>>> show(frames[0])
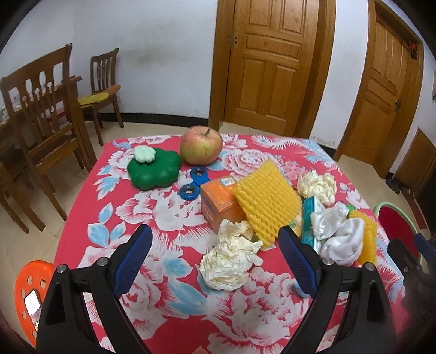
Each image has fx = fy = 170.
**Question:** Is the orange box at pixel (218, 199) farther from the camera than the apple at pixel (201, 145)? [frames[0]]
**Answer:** no

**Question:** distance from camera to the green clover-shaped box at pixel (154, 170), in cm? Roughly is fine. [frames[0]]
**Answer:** 25 cm

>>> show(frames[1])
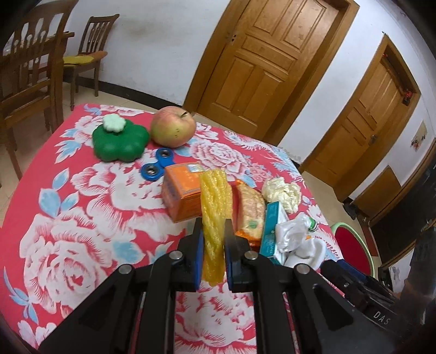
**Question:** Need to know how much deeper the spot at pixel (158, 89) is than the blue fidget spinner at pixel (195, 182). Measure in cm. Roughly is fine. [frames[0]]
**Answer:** 116 cm

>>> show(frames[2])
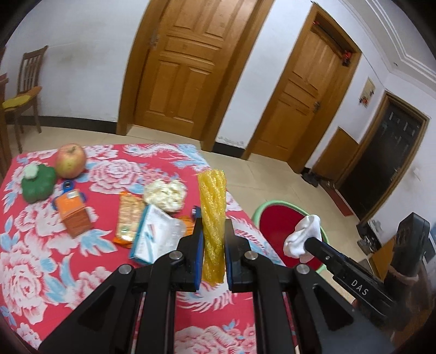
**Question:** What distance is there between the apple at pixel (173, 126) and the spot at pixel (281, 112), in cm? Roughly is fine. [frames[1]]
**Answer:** 156 cm

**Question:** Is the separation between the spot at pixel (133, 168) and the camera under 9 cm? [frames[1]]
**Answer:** no

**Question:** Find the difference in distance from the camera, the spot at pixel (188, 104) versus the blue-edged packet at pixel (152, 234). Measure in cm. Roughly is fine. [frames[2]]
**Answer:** 137 cm

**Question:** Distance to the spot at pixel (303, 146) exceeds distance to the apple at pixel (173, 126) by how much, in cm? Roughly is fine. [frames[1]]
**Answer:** 126 cm

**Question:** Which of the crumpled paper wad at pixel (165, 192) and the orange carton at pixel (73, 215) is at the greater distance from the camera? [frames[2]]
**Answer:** the crumpled paper wad

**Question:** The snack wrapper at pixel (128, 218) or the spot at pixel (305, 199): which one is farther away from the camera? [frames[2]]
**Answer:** the spot at pixel (305, 199)

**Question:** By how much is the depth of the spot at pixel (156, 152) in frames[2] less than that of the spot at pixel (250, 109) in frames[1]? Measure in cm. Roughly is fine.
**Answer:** 118 cm

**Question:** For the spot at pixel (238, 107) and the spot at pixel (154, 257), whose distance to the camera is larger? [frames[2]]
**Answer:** the spot at pixel (238, 107)

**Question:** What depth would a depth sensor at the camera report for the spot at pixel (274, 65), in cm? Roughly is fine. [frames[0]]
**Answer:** 125 cm

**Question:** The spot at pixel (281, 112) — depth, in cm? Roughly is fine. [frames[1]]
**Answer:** 148 cm

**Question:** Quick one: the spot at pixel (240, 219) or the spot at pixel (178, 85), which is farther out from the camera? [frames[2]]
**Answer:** the spot at pixel (178, 85)

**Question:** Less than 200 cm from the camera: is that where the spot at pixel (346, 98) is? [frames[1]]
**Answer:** yes

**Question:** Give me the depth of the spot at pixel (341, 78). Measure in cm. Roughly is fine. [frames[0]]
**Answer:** 93 cm

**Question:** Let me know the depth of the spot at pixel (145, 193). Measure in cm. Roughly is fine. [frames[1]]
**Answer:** 20 cm

